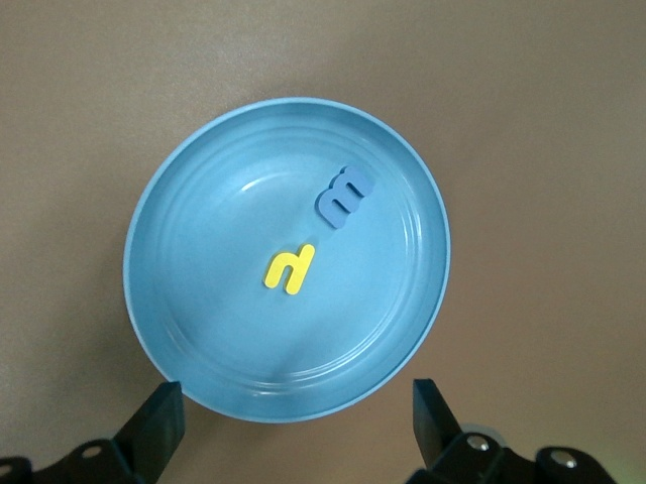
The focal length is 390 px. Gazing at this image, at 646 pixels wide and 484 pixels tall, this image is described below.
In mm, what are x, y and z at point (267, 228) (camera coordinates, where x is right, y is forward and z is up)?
(-35, 240, 9)

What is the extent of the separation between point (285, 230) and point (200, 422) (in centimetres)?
13.9

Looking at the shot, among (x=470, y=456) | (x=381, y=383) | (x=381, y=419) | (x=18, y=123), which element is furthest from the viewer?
(x=381, y=419)

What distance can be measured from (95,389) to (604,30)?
427mm

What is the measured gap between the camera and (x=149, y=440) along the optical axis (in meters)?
0.12

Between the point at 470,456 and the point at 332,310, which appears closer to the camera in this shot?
the point at 470,456

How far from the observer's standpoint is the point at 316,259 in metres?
0.25

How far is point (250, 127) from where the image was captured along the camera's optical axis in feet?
0.71

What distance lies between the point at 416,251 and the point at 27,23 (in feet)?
0.81

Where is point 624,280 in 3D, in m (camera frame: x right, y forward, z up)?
(0.271, 0.350, -0.034)

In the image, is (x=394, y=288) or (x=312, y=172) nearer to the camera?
(x=312, y=172)

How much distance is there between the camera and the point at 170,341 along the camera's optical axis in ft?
0.73

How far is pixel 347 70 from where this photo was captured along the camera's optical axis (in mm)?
239

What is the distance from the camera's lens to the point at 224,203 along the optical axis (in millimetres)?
229

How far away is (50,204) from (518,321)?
0.34 metres

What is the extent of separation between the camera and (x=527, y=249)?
1.012 feet

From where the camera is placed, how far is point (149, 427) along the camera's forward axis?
0.12 metres
